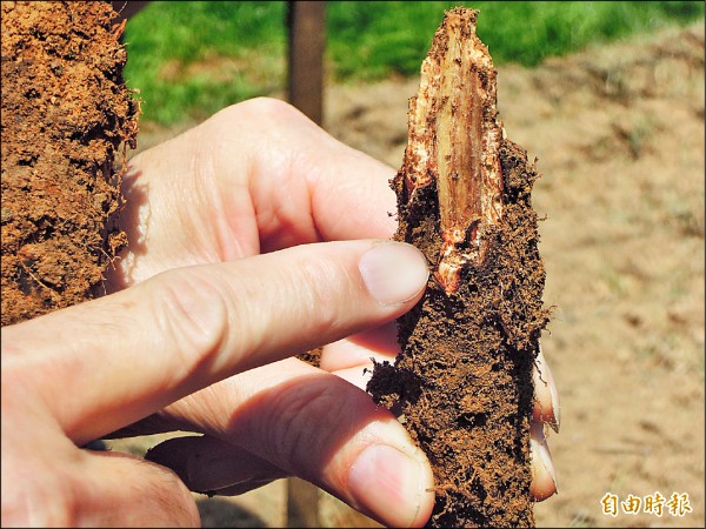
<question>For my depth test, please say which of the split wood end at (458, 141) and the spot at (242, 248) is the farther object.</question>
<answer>The spot at (242, 248) is more distant.</answer>
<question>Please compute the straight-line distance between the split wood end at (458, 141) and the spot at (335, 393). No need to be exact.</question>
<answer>Best guess: 0.07 m.</answer>
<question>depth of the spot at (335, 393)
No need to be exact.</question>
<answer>Looks like 0.30 m.</answer>
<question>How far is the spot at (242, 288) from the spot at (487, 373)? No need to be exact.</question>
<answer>Roughly 0.06 m.</answer>
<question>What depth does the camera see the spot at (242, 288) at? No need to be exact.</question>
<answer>The depth is 0.25 m.</answer>
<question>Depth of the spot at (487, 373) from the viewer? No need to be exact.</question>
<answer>The spot at (487, 373) sits about 0.28 m away.</answer>
